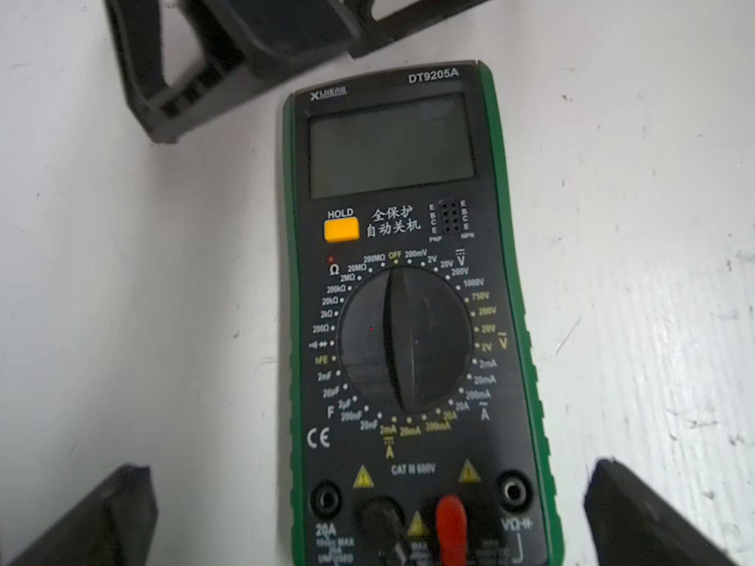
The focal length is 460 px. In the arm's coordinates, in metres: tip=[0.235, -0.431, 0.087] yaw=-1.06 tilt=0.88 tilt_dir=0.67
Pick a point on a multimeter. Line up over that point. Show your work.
Multimeter: pixel (415, 331)
Where the gripper would land: (400, 465)
Gap right in the image ≈ 0.007 m
Gap up in the image ≈ 0.036 m
Image right, in the arm's axes = (cos(yaw), sin(yaw)) = (cos(-1.06), sin(-1.06)) = (0.489, -0.872)
Image up, in the arm's axes = (-sin(yaw), cos(yaw)) = (0.872, 0.489)
Move = gap right × image right + gap up × image up = 0.007 × (0.489, -0.872) + 0.036 × (0.872, 0.489) = (0.035, 0.011) m
Goal = tip + move = (0.235, -0.431) + (0.035, 0.011) = (0.270, -0.420) m
Length of the move = √(0.035² + 0.011²) = 0.037 m
Lined up already (within 0.02 m)? 0.037 ≥ 0.02, so no
